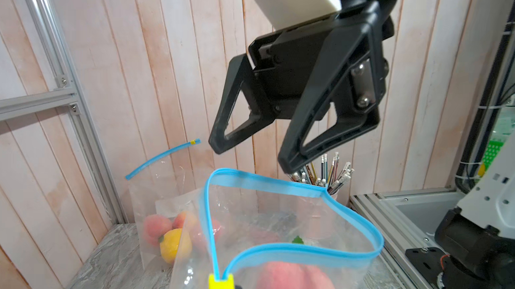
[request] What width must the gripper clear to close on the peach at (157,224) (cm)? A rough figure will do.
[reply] 6 cm
